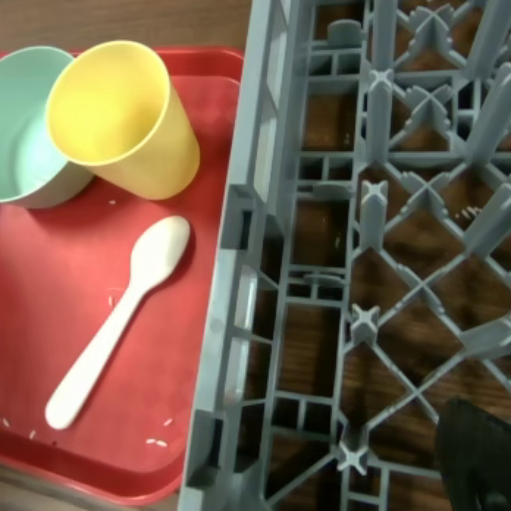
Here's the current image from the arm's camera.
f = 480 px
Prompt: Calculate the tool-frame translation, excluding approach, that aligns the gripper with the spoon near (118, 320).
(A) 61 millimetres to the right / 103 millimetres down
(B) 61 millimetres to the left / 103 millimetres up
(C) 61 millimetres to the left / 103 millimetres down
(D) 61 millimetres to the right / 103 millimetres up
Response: C

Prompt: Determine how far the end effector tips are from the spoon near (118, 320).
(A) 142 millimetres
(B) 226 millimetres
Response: B

